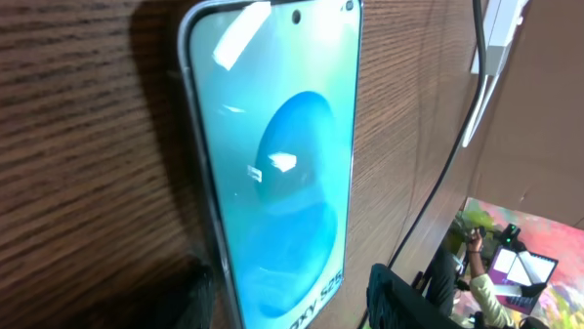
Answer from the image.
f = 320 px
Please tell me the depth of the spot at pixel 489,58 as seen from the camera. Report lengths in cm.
31.3 cm
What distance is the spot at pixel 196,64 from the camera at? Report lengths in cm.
6.2 cm
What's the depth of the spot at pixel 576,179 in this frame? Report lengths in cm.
66.1 cm
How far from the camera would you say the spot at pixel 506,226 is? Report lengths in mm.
2248 mm
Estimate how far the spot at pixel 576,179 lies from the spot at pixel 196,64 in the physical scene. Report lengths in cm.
86.3 cm
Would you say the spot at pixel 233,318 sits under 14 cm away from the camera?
yes
